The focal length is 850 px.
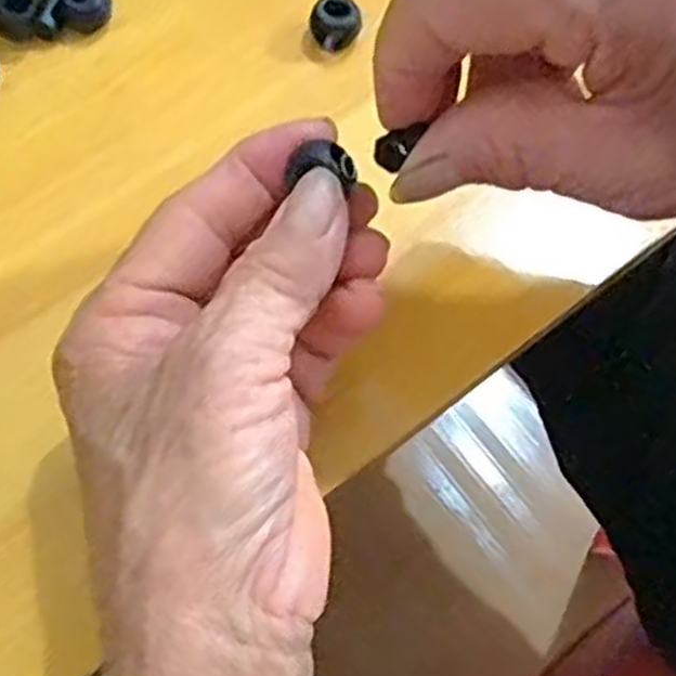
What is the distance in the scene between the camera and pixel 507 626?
0.713 m

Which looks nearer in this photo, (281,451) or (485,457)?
(281,451)

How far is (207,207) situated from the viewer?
21.7 cm

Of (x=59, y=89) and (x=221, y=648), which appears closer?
(x=221, y=648)

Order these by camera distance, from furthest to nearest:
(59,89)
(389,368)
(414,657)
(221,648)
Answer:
(414,657) > (59,89) > (389,368) > (221,648)

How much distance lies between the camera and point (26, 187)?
0.942 feet

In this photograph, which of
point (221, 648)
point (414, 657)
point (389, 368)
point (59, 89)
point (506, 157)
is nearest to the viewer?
point (221, 648)

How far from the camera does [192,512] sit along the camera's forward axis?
0.170 m

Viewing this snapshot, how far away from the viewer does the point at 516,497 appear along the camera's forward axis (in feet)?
2.495

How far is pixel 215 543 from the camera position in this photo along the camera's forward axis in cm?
17.0

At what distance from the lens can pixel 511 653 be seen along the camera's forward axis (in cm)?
70.3

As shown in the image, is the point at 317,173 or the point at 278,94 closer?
the point at 317,173

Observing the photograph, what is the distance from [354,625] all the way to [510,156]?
23.00 inches

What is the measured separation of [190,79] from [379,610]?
53.2 cm

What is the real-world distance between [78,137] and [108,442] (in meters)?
0.150

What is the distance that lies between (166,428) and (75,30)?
189mm

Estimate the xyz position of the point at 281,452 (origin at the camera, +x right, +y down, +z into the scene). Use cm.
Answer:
(-1.2, 2.5, 18.2)

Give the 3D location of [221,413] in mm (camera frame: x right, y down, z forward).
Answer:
(-24, 16, 174)

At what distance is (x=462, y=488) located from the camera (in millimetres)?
759

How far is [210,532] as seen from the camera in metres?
0.170

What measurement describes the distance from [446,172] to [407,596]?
57.8 cm

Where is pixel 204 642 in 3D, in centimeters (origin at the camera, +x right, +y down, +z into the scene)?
(-2.7, 6.2, 16.8)

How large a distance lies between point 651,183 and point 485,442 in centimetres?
60.3
